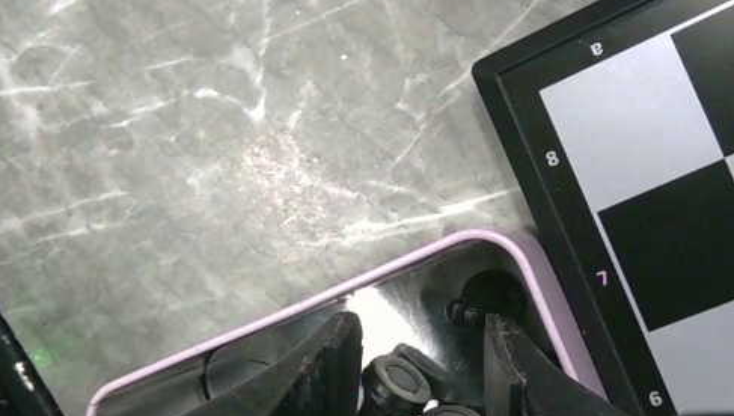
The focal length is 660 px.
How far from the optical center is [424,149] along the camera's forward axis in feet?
0.608

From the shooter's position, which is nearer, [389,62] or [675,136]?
[675,136]

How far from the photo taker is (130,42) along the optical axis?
0.219 m

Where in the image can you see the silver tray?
[293, 321]

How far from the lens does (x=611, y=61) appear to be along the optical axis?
15.3cm

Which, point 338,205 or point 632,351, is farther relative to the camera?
point 338,205

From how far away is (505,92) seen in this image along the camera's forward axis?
0.527 ft

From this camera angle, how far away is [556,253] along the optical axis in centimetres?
15.7

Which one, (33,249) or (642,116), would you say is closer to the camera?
(642,116)

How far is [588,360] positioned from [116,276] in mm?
152

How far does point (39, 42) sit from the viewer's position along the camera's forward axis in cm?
23.1

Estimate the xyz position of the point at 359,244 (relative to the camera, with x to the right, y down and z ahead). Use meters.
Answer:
(-0.002, 0.011, 0.192)

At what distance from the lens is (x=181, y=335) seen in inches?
8.36

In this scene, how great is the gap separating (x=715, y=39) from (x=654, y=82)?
0.016 m

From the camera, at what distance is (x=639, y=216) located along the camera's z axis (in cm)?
15.0

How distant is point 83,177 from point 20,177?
0.026 metres

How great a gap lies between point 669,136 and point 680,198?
15 millimetres

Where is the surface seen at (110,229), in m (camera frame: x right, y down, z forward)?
(-0.082, 0.007, 0.222)
